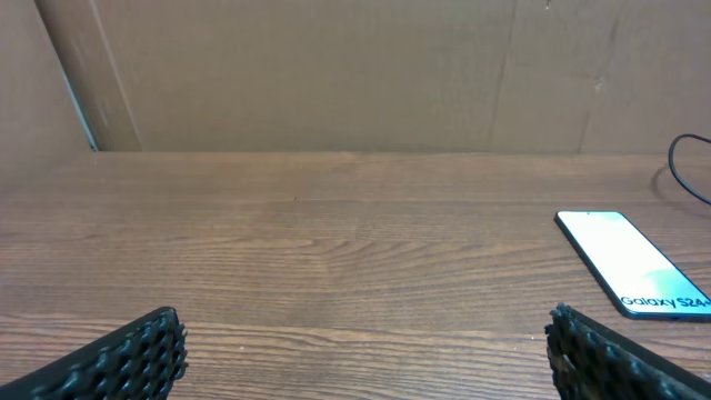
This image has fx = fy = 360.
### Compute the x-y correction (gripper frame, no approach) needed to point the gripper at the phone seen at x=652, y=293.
The alignment correction needed for the phone seen at x=652, y=293 in the gripper's own frame is 25 centimetres to the right and 13 centimetres down.

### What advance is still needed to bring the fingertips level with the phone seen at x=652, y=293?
Along where the gripper points, the separation between its tips and the phone seen at x=652, y=293 is 17 centimetres.

